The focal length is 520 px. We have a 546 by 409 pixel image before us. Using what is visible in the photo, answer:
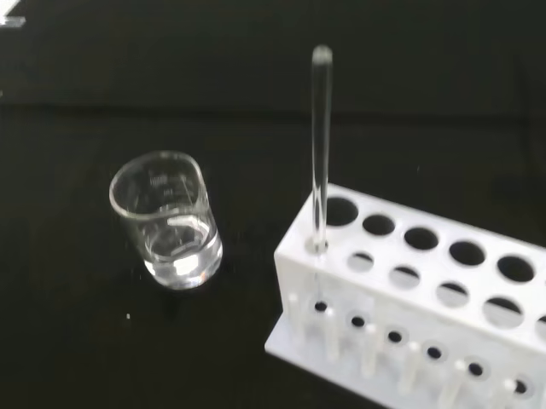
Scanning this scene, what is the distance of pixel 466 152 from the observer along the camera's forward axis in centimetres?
50.0

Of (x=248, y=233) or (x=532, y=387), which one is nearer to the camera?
(x=532, y=387)

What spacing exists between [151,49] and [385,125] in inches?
12.77

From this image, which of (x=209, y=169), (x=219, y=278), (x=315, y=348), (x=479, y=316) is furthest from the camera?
(x=209, y=169)

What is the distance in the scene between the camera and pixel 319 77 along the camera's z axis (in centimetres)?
20.8

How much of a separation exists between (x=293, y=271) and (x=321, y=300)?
0.069 m

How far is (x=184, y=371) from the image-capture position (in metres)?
0.385

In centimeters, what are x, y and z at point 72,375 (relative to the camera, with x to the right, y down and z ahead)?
(-15.2, 12.7, 39.2)

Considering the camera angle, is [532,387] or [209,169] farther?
[209,169]

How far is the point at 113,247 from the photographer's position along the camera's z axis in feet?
1.531

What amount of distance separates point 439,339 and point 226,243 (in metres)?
0.191

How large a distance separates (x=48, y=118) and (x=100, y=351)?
12.31 inches

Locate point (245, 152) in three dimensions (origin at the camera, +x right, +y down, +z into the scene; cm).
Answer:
(-3.1, -5.4, 53.1)

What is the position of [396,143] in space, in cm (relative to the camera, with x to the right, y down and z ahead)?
(12.0, -6.1, 51.7)

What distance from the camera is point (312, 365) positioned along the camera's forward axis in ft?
1.222

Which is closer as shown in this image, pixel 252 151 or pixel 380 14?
pixel 252 151

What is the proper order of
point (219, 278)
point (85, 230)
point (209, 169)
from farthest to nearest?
point (209, 169), point (85, 230), point (219, 278)

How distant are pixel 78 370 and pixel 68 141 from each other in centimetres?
27.1

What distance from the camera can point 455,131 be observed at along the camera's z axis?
520mm

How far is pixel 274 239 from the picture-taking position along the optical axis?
45.6cm

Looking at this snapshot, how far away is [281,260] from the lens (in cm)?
34.0

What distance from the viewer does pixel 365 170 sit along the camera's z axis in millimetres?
498

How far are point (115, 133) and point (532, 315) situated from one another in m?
0.443
